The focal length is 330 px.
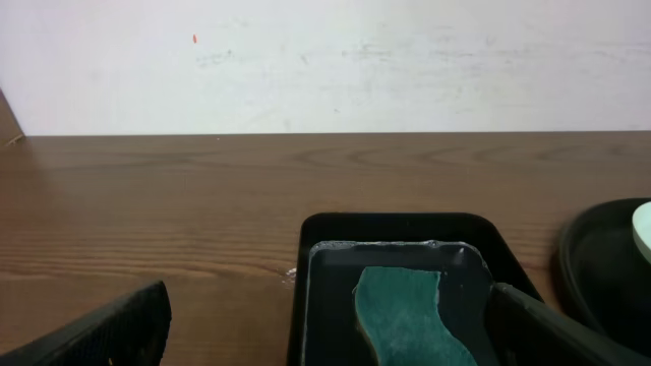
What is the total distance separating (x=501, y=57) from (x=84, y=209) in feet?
2.191

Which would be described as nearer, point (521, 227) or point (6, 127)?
point (521, 227)

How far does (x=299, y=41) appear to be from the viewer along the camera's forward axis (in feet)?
1.775

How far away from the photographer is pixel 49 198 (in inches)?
17.07

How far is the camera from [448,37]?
0.539 metres

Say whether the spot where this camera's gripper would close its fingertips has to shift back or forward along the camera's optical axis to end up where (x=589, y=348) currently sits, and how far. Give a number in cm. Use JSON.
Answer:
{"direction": "back", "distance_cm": 3.5}

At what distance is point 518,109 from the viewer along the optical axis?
60.3cm

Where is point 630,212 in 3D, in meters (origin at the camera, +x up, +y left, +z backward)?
(-0.034, -0.344, -0.373)

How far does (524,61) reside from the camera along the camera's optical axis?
0.561m

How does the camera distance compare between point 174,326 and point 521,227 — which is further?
point 521,227

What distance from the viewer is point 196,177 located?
1.579ft

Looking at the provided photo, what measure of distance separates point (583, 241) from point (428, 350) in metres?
0.237

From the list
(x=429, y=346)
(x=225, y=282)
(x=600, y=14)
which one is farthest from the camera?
(x=600, y=14)

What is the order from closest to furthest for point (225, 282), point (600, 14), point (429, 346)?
point (429, 346) < point (225, 282) < point (600, 14)

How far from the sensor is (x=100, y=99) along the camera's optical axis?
1.927ft

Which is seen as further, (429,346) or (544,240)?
(544,240)

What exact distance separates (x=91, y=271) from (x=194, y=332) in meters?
0.143

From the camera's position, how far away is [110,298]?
0.969ft

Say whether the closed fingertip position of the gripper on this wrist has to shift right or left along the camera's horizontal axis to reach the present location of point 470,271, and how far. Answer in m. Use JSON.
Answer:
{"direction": "right", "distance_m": 0.137}

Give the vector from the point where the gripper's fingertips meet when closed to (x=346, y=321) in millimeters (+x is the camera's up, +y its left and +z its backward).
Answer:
(-80, -16, -175)

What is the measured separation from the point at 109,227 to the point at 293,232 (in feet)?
0.711

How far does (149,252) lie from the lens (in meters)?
0.347

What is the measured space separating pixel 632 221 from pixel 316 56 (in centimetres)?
47.8

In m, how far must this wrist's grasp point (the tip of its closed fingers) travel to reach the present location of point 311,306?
0.201

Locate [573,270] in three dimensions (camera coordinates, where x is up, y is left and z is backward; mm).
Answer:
(-80, -224, -299)

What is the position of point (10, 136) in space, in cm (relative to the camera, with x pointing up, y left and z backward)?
(8.6, 58.2, -59.9)

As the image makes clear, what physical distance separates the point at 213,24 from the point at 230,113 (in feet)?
0.484
